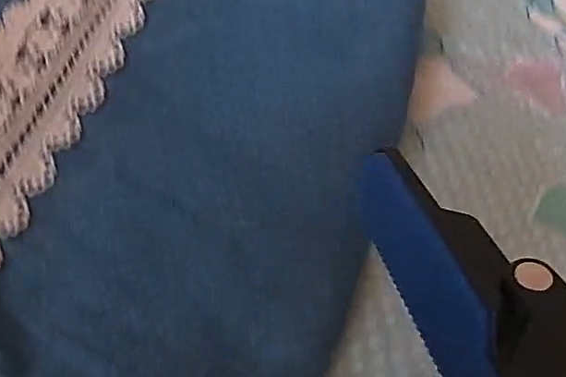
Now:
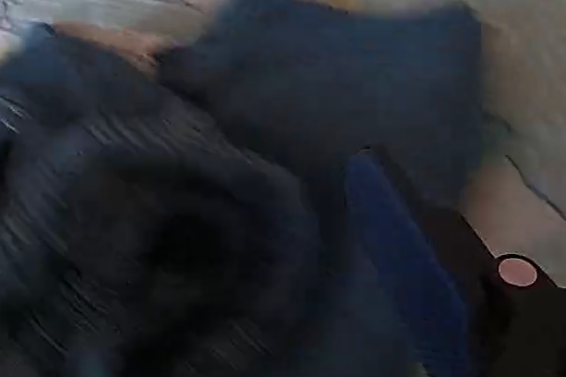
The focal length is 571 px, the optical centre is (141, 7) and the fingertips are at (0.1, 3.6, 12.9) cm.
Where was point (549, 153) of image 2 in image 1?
[466, 56]
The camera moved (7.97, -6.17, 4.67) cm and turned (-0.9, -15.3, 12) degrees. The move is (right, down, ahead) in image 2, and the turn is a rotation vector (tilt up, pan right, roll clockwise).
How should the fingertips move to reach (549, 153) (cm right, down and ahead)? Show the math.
Match in image 1: (466, 56)
Lens distortion: too large to triangulate
Depth ~ 13.4 cm
Right of the camera ~ 12.2 cm
Down from the camera ~ 4.4 cm
From the fingertips = (right, down, depth) - fingertips = (12.2, 4.4, 13.4) - (0.1, 3.6, 12.9) = (12.1, 0.8, 0.5) cm
Between the fingers? no
